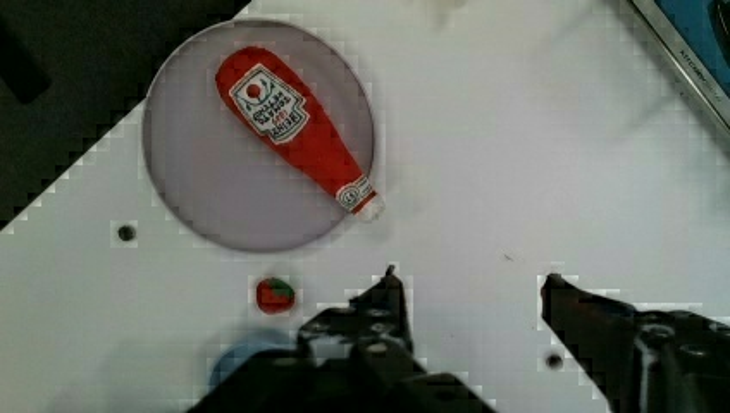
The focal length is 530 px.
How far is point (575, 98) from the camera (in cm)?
59.7
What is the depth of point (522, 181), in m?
0.59
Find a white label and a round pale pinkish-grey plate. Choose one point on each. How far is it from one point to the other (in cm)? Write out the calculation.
White label: pixel (293, 124), depth ≈ 52.8 cm
Round pale pinkish-grey plate: pixel (197, 188), depth ≈ 58.4 cm
Gap in the image plane ≈ 13.0 cm
Depth gap = 58.4 − 52.8 = 5.6 cm
Straight-line distance = √(gap in the image plane² + depth gap²) = √(13.0² + 5.6²) = 14.2 cm
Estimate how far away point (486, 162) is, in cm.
59.4
